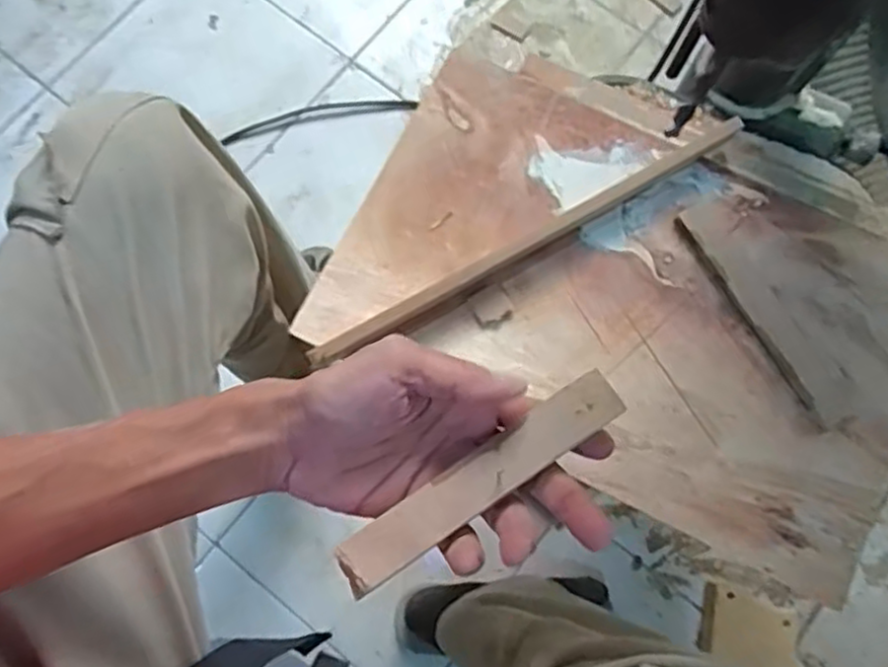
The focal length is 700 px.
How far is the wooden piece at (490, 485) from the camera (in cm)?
30.9
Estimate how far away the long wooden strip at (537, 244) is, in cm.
46.6
